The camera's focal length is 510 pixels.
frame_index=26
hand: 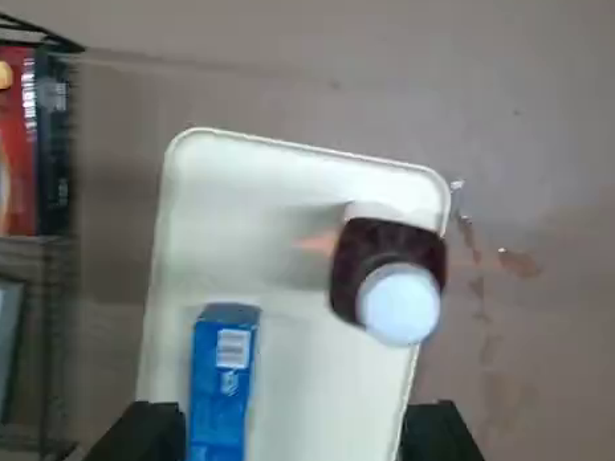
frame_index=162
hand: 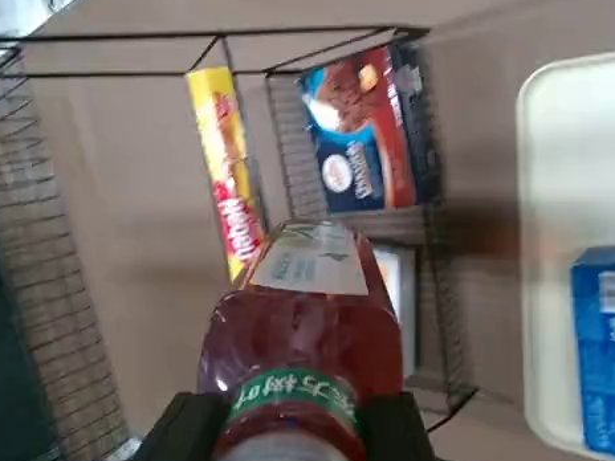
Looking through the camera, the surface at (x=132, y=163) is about 96 centimetres away.
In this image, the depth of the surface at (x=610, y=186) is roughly 43 centimetres.
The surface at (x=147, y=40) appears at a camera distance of 83 centimetres.
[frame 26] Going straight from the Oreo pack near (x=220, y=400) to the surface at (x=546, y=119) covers 39 centimetres.
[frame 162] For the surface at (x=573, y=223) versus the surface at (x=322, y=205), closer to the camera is the surface at (x=573, y=223).
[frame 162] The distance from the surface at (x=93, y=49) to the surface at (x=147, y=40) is 19 centimetres.
